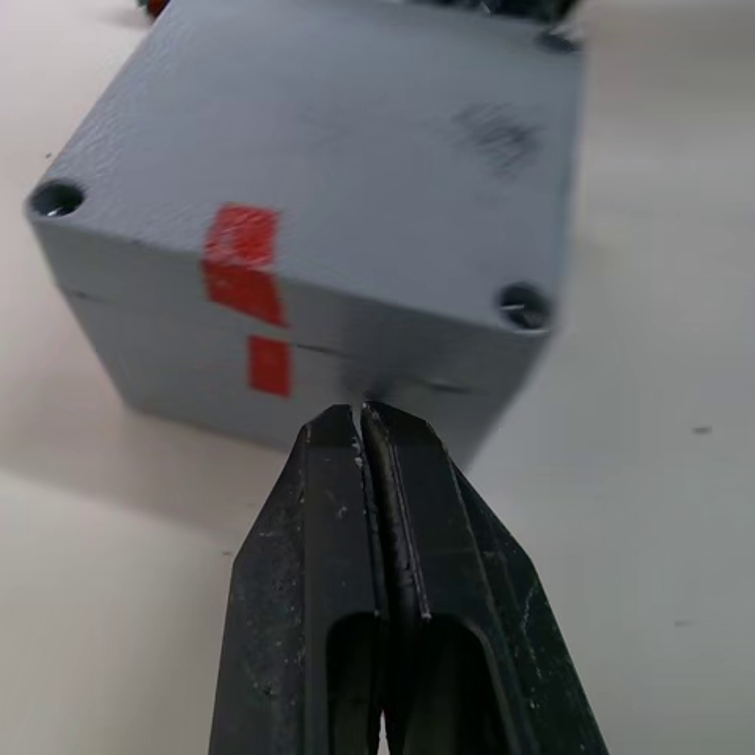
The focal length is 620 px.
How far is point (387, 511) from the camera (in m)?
0.07
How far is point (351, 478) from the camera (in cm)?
7.5
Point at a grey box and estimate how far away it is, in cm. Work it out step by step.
Location: (394, 137)
Edge pixels: (33, 195), (564, 244)
Apparent size = sqrt((564 - 33)^2 + (244 - 195)^2) = 533 px
Physical size: about 7.6 cm
Depth = focal length * physical size / apparent size = 620 * 7.6 / 533 = 8.8 cm
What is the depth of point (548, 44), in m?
0.11
